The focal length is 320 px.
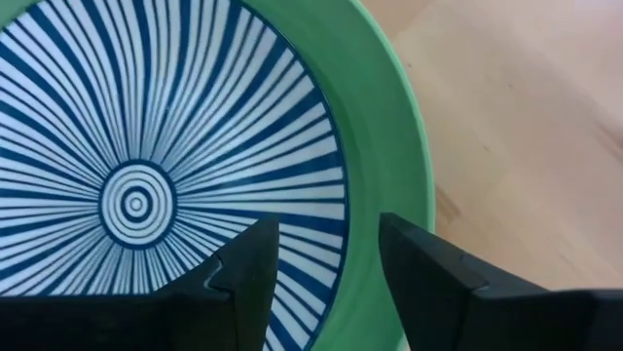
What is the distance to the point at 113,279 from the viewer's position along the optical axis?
0.503 feet

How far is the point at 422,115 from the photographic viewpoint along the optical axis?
0.148 metres

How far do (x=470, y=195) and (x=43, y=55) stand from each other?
0.213 m

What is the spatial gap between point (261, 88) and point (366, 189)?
0.216ft

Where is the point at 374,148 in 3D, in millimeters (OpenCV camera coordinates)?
(27, -10, 133)

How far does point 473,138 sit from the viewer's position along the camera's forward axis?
14.4 centimetres

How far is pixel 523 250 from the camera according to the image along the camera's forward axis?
138 mm

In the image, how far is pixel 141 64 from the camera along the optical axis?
0.152 meters

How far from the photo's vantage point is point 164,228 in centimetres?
15.4

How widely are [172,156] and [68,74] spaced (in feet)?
0.212

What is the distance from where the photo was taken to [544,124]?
0.139m

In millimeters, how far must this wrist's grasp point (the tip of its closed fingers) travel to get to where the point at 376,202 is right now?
30

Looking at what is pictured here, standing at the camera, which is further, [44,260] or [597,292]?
[44,260]

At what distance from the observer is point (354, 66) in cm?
13.3

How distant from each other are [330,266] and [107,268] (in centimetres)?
11.0

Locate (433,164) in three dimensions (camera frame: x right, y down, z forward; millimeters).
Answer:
(57, -4, 146)

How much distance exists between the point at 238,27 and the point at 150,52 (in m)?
0.045

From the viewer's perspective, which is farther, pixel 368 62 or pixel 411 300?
pixel 368 62

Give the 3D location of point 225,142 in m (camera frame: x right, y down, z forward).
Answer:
(-0.040, -0.014, 0.149)

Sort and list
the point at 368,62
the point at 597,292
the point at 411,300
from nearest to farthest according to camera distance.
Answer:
the point at 597,292
the point at 411,300
the point at 368,62

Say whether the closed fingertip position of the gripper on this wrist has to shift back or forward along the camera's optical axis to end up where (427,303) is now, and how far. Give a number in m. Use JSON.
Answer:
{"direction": "back", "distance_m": 0.035}

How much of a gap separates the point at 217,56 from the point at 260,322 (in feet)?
0.386

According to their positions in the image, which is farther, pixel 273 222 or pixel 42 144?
pixel 42 144

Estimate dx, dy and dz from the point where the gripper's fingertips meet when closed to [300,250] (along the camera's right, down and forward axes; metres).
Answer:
(-0.015, 0.016, 0.033)

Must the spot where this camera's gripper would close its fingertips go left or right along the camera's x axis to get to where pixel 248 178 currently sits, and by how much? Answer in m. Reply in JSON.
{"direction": "left", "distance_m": 0.039}

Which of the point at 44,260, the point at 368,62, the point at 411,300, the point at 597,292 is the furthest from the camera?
the point at 44,260

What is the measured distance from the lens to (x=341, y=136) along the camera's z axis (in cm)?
14.0
